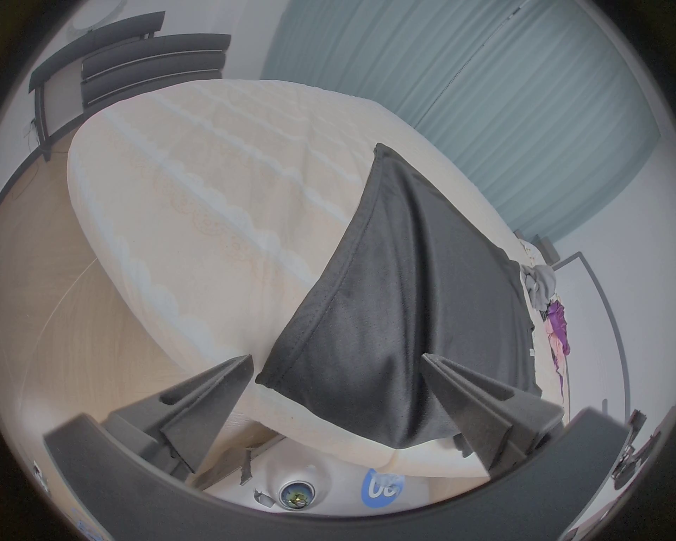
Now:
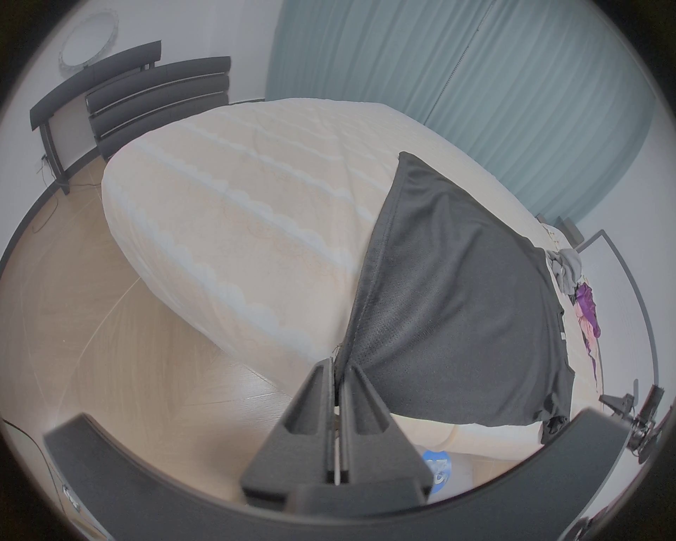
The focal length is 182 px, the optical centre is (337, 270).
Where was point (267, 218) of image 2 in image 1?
[195, 191]
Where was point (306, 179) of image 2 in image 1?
[254, 154]
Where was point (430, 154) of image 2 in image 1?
[411, 153]
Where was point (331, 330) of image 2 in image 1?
[237, 327]
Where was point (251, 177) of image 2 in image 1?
[195, 148]
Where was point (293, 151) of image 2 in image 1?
[252, 127]
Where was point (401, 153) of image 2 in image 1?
[378, 145]
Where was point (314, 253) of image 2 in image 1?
[236, 234]
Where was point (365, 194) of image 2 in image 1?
[320, 176]
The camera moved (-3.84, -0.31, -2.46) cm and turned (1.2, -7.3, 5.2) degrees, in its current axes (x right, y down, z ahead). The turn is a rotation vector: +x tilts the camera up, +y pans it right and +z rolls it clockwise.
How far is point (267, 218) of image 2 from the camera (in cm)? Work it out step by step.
In image 1: (195, 191)
Lens distortion: too large to triangulate
Depth ~ 15.3 cm
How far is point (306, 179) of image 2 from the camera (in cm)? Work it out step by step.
In image 1: (254, 154)
Lens distortion: too large to triangulate
Depth ~ 19.6 cm
